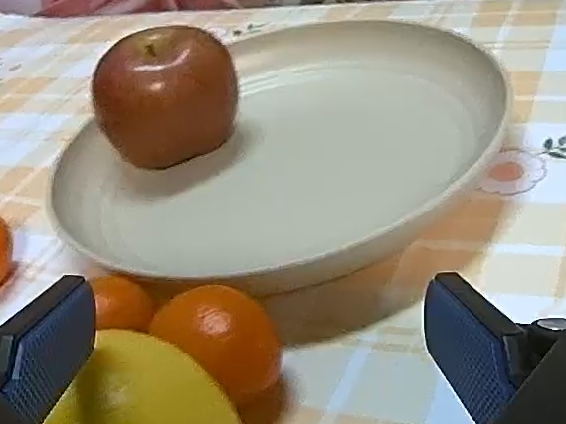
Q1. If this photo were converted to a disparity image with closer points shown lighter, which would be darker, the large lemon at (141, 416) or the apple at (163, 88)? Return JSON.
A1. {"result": "the apple"}

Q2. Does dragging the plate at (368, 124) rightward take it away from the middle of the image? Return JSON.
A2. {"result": "yes"}

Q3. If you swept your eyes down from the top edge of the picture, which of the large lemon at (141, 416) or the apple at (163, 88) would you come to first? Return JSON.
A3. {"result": "the apple"}

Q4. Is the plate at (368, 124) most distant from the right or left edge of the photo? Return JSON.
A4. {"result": "left"}

